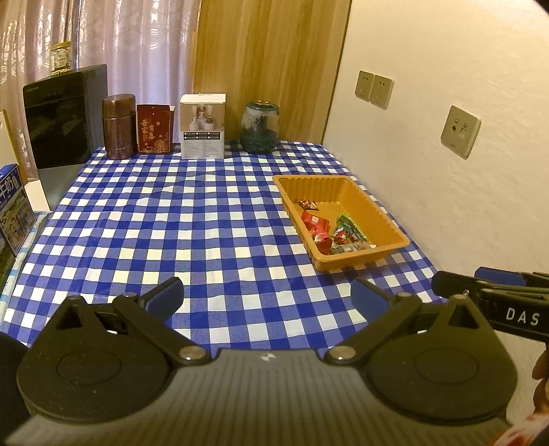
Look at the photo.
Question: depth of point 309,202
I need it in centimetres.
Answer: That's 62.6 centimetres.

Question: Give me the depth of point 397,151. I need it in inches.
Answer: It's roughly 23.6 inches from the lens.

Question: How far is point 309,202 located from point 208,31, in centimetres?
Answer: Close to 61.8 centimetres.

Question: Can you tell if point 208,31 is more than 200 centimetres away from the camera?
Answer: no

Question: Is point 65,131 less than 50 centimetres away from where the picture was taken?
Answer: no

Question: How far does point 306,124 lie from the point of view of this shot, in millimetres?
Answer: 929 millimetres or so.

